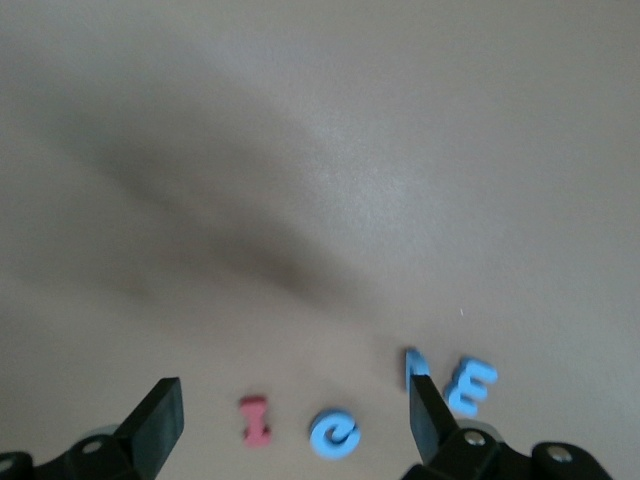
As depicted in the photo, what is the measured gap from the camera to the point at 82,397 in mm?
253

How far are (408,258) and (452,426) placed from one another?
0.470 ft

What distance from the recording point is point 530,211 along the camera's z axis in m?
0.246

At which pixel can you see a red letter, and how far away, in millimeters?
(257, 421), 257 millimeters

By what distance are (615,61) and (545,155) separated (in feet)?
0.214

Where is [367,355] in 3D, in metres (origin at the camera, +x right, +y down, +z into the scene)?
(0.031, 0.077, 0.262)

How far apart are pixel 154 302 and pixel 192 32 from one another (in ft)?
0.526

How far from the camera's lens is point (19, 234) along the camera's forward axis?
22.6 cm

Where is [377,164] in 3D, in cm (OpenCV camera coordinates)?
(3.3, -4.6, 23.3)

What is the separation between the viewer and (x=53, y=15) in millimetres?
204

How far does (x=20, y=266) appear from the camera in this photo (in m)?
0.231

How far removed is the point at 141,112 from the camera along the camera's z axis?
217mm

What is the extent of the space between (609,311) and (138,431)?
0.965 ft

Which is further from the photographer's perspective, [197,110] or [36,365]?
[36,365]

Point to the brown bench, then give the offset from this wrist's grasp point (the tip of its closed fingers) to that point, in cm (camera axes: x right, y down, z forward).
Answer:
[330, 150], offset (1.6, -11.4, 6.5)

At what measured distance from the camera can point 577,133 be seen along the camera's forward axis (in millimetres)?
236

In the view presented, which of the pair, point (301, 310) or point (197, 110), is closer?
point (197, 110)

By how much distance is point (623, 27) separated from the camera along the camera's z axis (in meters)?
0.224

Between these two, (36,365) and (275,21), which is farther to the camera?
(36,365)
